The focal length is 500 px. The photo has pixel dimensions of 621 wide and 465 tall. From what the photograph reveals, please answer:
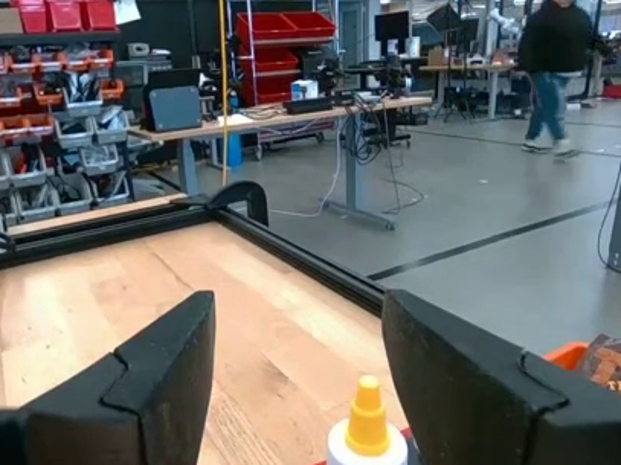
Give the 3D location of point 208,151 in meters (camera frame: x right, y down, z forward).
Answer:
(-0.940, -0.739, 4.423)

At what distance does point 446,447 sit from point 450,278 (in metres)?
2.457

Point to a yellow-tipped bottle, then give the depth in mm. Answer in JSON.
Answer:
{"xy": [365, 444], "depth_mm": 166}

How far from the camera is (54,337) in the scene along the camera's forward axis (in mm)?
417

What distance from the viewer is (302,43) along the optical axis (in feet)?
16.696

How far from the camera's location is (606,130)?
5545 millimetres

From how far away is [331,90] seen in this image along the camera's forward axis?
295.5cm

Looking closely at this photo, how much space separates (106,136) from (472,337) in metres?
2.185

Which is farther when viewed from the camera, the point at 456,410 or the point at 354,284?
the point at 354,284

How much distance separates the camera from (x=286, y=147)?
5574mm

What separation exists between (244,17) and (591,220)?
11.309 ft

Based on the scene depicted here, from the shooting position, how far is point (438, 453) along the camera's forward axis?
0.279 feet

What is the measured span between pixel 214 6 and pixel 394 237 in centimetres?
320.2

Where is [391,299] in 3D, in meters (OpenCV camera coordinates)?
(0.016, 0.014, 0.105)

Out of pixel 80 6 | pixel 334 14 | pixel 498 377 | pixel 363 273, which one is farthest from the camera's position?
pixel 334 14

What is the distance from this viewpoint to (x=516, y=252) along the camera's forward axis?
273.0 centimetres

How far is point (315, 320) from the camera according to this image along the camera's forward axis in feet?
1.450

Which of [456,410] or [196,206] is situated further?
[196,206]
